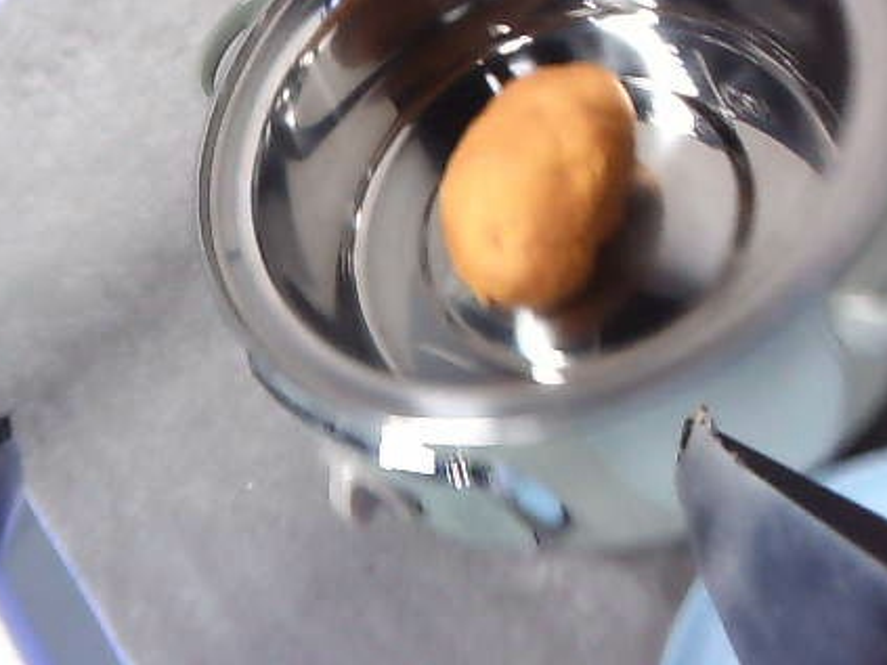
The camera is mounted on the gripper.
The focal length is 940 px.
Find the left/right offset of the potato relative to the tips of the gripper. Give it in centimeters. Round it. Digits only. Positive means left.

-6

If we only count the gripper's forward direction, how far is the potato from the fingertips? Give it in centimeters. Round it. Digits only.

19

